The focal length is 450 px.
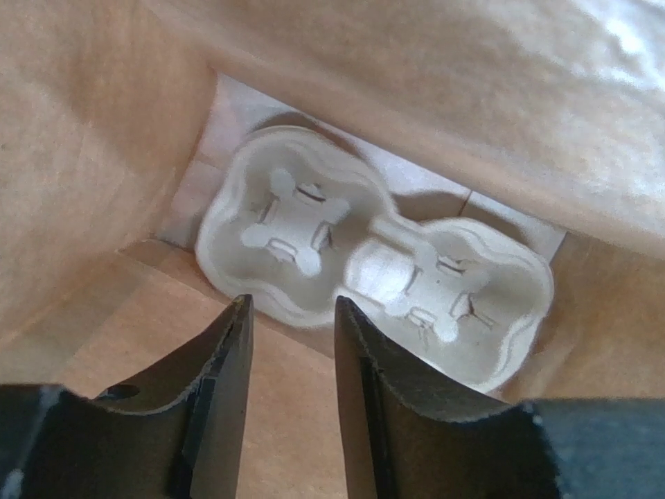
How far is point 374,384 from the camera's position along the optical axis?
85 mm

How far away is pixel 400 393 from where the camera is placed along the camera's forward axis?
0.07m

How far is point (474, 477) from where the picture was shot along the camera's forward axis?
0.04 meters

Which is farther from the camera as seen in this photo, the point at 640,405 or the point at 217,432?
the point at 217,432

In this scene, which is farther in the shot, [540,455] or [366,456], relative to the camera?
[366,456]

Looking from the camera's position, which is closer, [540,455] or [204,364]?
[540,455]

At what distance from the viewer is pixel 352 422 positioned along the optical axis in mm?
104

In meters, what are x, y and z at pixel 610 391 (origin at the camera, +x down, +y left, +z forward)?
(0.071, -0.139, 0.234)

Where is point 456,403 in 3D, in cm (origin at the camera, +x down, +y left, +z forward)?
(2.4, -1.9, 7.1)

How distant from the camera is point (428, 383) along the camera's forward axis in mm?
82

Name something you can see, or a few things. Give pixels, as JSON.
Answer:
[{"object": "pulp cup carrier", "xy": [368, 270]}, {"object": "bag", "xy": [3, 156]}]

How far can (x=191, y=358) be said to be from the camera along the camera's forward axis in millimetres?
90

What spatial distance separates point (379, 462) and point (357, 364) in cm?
2.7

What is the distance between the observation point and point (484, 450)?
0.04 meters

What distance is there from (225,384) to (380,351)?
3.4 centimetres

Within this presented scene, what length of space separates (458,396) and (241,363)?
0.06m

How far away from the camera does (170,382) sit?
77mm
